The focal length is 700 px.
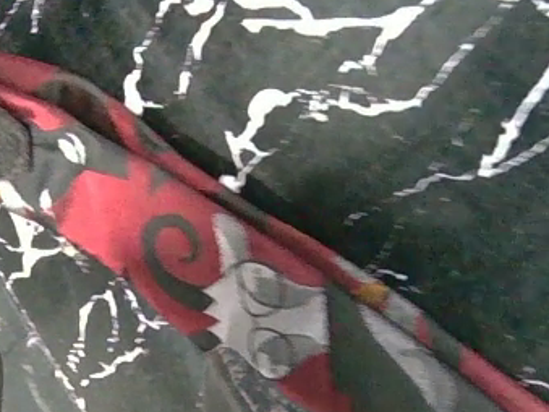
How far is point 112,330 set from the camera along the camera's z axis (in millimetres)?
200

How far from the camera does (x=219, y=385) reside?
0.389 feet

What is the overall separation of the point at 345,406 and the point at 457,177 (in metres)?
0.050

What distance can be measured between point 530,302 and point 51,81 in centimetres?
12.3

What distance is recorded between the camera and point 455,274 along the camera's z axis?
14.6 centimetres

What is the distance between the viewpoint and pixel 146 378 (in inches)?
7.77

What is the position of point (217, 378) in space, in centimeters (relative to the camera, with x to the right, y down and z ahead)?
(-1.0, 3.0, 12.1)

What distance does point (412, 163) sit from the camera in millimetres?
146

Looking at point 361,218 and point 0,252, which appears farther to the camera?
point 0,252

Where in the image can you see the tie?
(209, 271)

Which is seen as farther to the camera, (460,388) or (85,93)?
(85,93)

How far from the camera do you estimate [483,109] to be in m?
0.137

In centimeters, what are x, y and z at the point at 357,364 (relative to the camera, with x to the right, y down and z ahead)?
(1.6, 3.2, 14.7)

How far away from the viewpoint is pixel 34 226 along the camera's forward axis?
0.683 feet

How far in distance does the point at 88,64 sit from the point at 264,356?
8.9 centimetres

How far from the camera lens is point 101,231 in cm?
17.0
